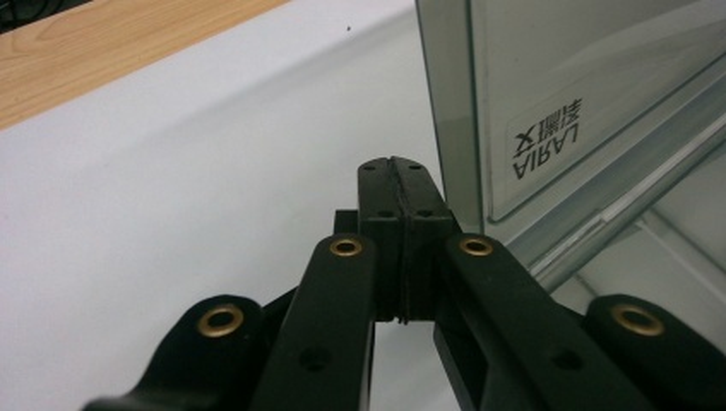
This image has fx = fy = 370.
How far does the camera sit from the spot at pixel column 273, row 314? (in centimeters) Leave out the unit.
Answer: 7.0
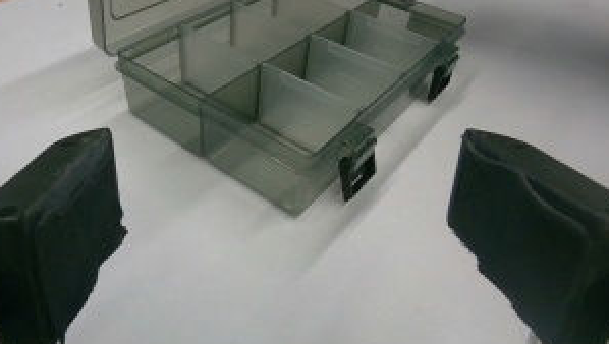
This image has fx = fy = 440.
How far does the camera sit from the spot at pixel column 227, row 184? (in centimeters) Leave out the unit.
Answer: 23.0
